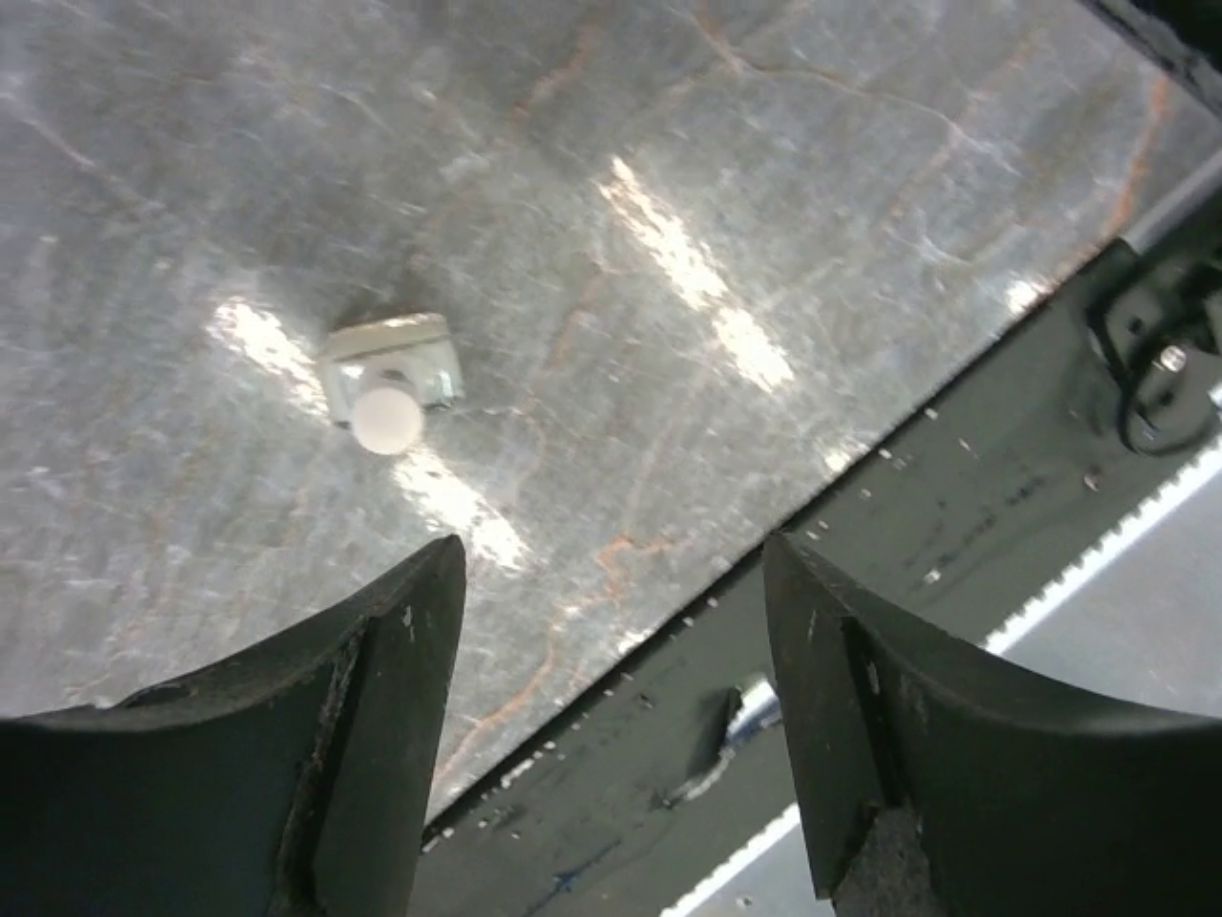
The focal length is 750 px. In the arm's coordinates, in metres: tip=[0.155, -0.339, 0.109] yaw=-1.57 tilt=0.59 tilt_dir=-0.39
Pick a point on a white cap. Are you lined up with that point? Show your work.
White cap: at (388, 419)
Where the gripper would land: (539, 417)
Error right in the image ~ -0.042 m
Error up in the image ~ 0.022 m
Image right, in the arm's axes = (cos(yaw), sin(yaw)) = (cos(-1.57), sin(-1.57)) = (0.001, -1.000)
Image up, in the arm's axes = (-sin(yaw), cos(yaw)) = (1.000, 0.001)
Move = error right * image right + error up * image up = -0.042 * (0.001, -1.000) + 0.022 * (1.000, 0.001) = (0.022, 0.042) m
Goal = tip + move = (0.155, -0.339) + (0.022, 0.042) = (0.177, -0.297) m
Distance to move = sqrt(0.022**2 + 0.042**2) = 0.047 m
Lined up (within 0.02 m)? 0.047 >= 0.02, so no
